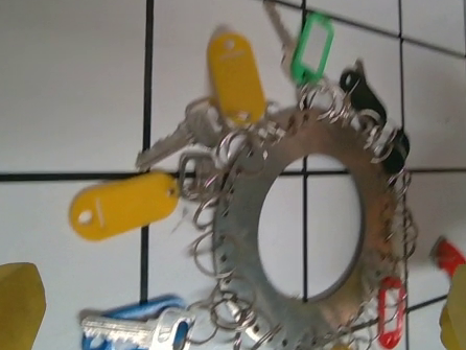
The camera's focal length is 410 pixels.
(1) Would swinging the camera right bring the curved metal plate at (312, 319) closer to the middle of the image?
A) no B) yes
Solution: B) yes
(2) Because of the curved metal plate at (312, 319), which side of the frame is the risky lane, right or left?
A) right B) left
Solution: A) right
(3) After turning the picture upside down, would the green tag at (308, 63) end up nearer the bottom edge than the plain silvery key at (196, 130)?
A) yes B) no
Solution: A) yes
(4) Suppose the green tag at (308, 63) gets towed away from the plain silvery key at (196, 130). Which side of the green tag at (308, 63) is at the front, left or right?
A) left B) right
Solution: B) right
